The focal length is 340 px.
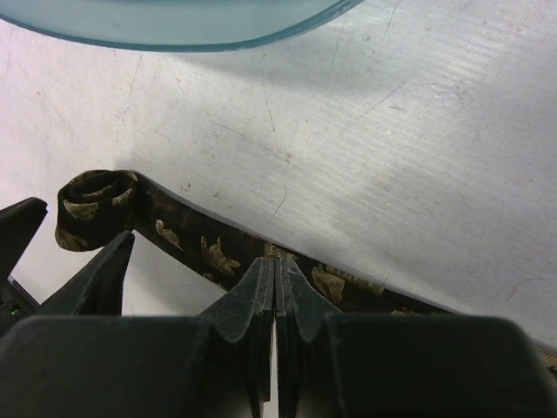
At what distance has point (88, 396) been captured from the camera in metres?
0.03

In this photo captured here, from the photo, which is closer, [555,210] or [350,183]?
[555,210]

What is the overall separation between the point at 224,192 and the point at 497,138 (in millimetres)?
143

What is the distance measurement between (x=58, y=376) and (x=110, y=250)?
0.16 meters

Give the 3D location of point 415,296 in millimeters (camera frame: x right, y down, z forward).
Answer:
(67, 43, 165)

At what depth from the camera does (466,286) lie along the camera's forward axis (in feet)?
0.50

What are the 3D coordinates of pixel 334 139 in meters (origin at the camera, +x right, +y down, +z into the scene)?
(0.028, -0.033, 0.164)

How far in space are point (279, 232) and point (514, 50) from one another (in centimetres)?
13.2

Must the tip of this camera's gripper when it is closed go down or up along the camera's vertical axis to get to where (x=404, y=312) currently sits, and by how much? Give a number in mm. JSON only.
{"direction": "down", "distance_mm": 32}

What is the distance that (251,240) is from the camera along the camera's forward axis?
0.20 meters

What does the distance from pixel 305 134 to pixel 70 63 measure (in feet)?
0.66

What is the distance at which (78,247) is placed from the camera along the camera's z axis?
0.21 meters

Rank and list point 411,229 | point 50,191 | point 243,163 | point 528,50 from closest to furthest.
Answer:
point 528,50, point 411,229, point 243,163, point 50,191

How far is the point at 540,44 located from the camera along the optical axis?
11.7cm

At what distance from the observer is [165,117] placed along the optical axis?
21.9 cm

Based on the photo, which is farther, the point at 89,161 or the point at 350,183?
the point at 89,161

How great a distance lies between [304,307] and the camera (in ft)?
0.28

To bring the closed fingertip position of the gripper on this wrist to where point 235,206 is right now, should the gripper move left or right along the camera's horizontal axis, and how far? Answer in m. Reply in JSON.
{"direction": "left", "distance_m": 0.022}

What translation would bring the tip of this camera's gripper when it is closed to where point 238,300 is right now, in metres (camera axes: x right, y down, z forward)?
(-0.007, 0.006, -0.057)

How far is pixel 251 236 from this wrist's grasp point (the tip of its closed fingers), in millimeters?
55

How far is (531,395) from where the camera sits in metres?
0.03

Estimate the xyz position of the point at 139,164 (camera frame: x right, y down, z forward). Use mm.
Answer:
(-98, -31, 245)

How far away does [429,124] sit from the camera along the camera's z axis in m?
0.14

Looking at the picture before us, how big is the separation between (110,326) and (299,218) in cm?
15.8

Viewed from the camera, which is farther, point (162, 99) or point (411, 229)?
point (162, 99)

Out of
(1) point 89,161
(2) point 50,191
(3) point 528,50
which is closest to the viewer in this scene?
(3) point 528,50

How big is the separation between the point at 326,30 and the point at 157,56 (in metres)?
0.11
